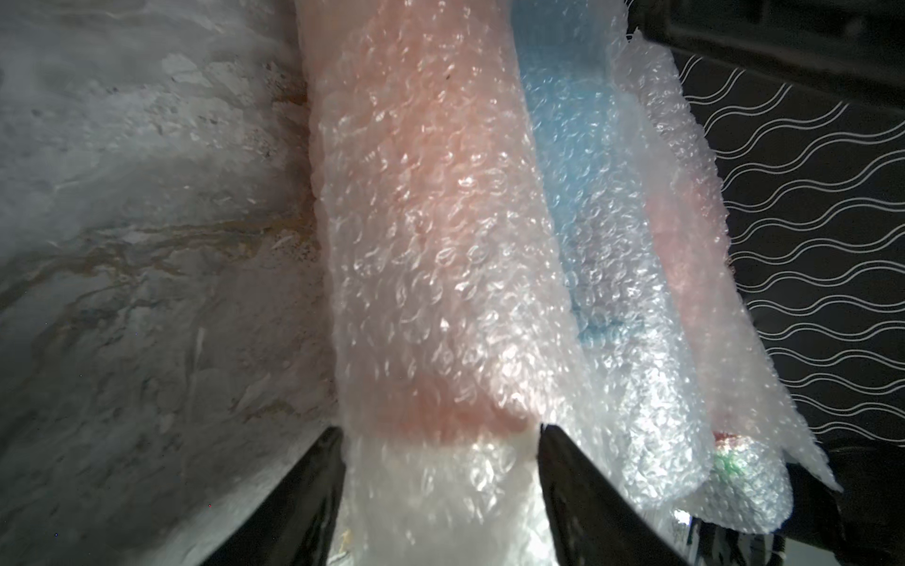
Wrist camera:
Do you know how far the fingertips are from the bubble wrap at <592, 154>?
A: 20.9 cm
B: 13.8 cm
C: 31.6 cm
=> B
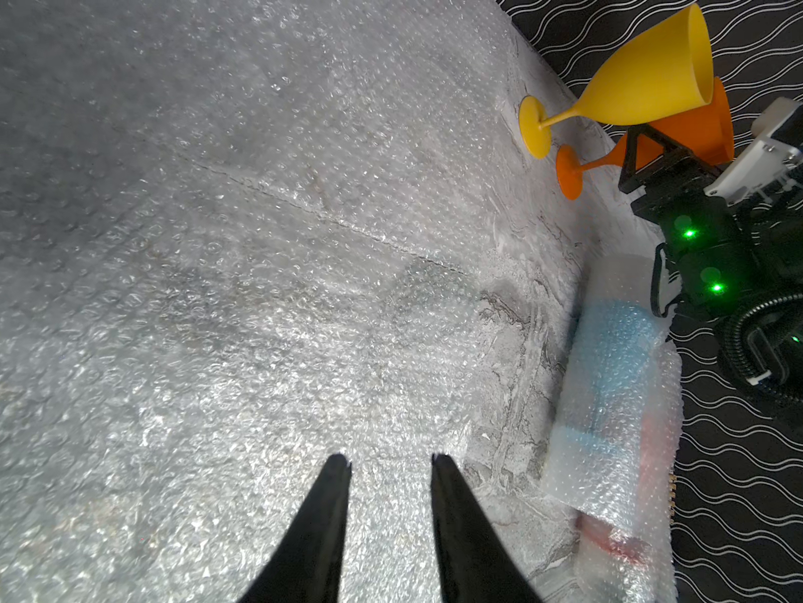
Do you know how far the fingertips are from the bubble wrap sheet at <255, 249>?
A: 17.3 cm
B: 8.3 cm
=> A
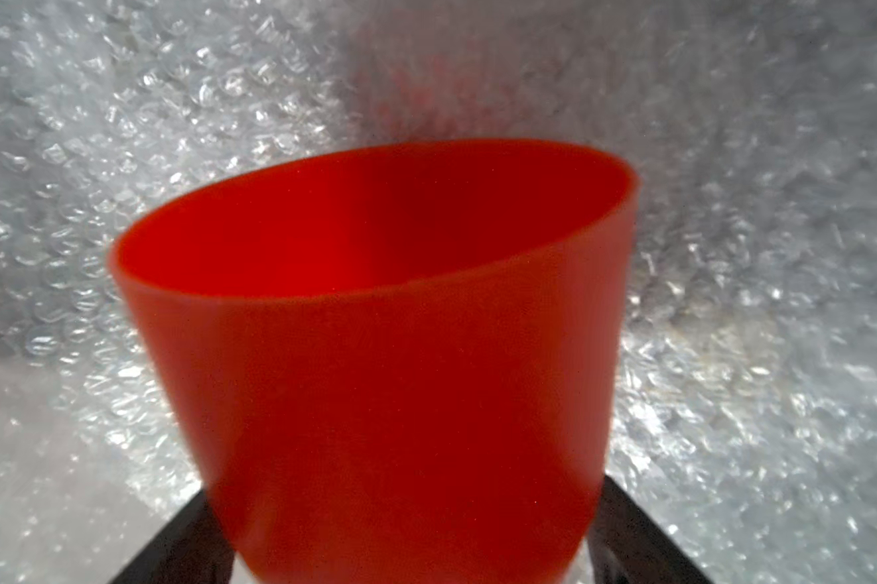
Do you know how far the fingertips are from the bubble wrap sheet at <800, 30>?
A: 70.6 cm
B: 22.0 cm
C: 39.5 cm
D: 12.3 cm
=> D
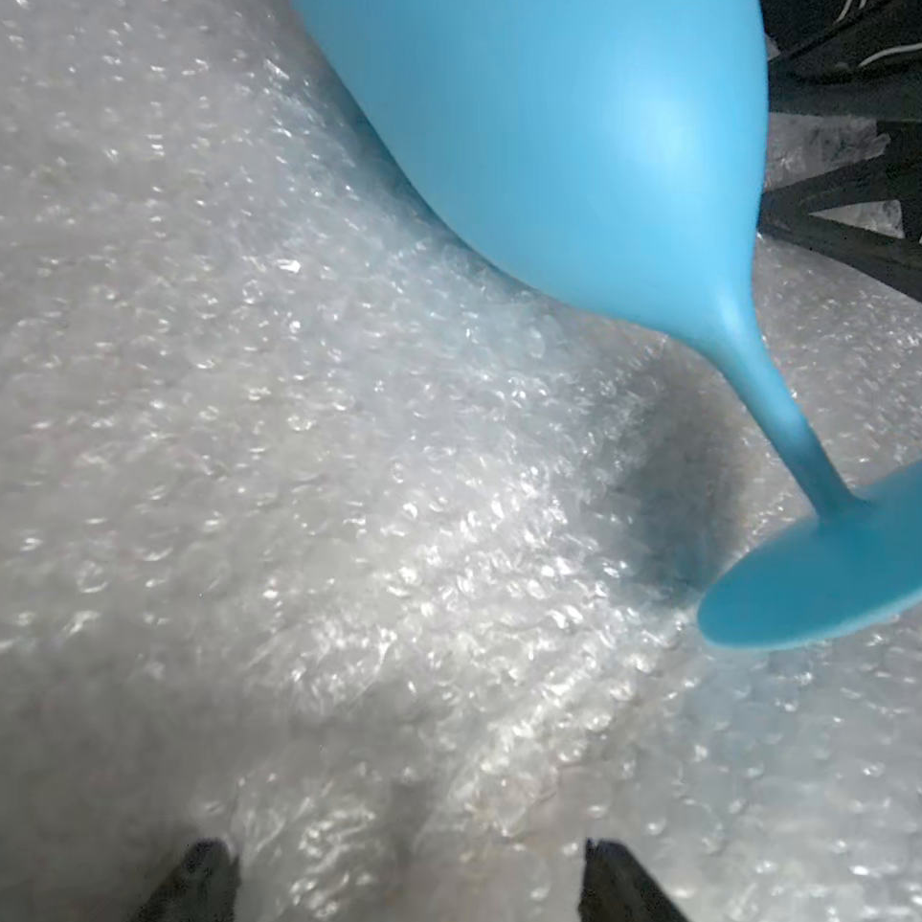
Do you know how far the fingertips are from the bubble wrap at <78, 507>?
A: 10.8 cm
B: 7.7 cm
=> B
